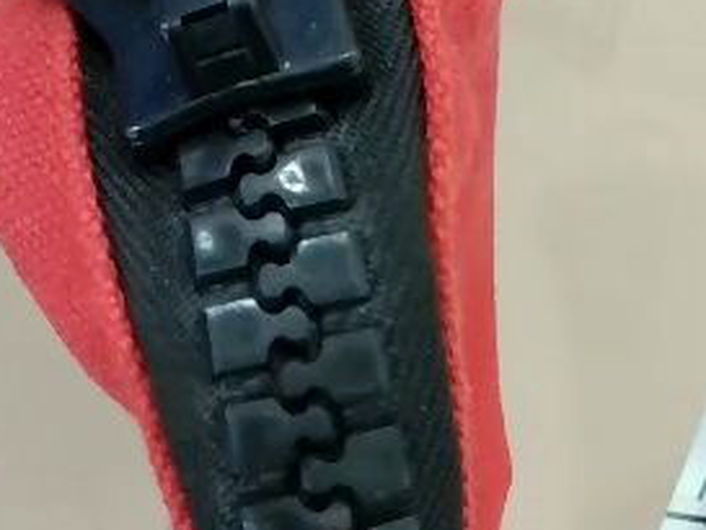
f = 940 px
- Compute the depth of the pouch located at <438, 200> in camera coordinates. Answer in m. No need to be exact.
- The pouch located at <438, 200> has a depth from the camera of 0.08 m.
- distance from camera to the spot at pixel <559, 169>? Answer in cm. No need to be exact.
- In this image, the depth of the spot at pixel <559, 169> is roughly 41 cm.
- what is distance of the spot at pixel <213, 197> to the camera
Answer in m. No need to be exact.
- In this image, the depth of the spot at pixel <213, 197> is roughly 0.08 m.
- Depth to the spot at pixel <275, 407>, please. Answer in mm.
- From the lens, the spot at pixel <275, 407> is about 75 mm away.
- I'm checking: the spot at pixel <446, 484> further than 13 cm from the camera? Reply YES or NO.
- NO
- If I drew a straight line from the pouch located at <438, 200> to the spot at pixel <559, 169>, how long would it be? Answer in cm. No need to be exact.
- As the crow flies, the pouch located at <438, 200> to the spot at pixel <559, 169> is 34 cm.
